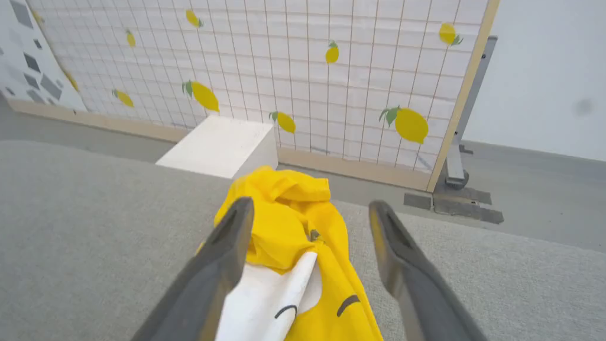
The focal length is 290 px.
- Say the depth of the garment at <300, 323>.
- Depth: 18.9 cm.
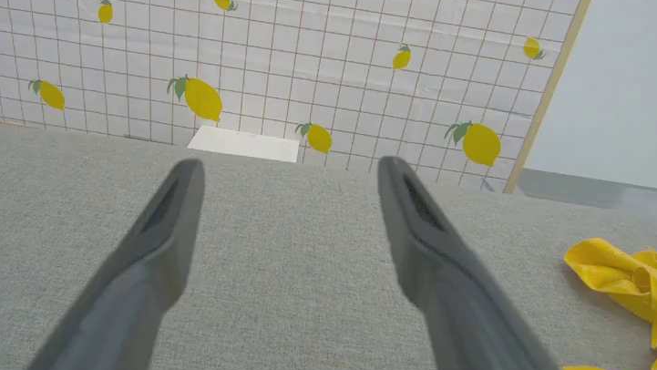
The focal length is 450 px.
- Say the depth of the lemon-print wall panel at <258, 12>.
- Depth: 80.1 cm.
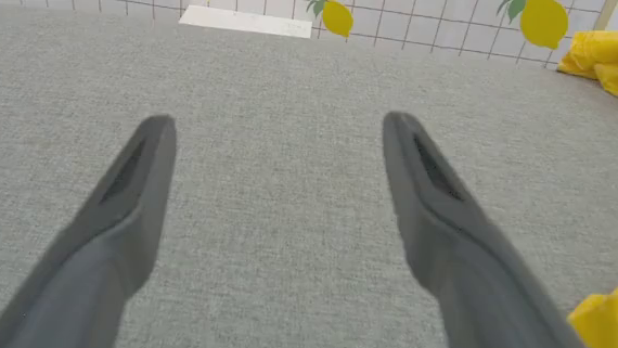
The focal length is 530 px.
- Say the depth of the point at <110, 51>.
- Depth: 32.7 cm.
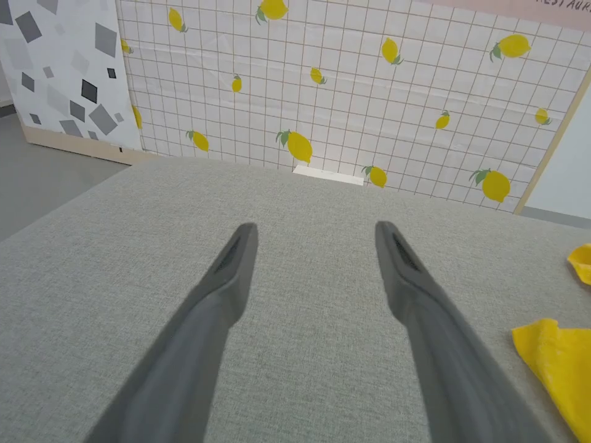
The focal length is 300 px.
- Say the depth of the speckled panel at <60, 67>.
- Depth: 94.7 cm.
